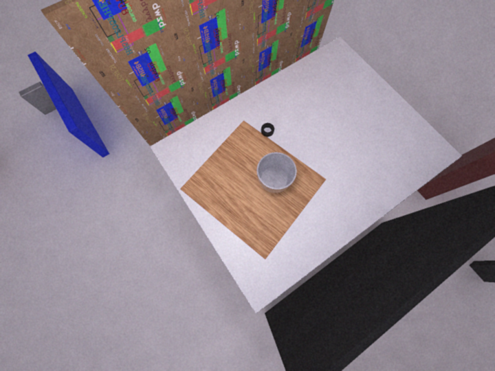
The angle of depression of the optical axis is 72°.
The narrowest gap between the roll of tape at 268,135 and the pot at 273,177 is 12.4 centimetres.
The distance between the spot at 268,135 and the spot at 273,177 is 18.1 centimetres.
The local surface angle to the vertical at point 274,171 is 90°.
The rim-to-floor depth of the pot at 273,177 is 9.4 centimetres.
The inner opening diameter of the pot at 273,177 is 13.2 centimetres.
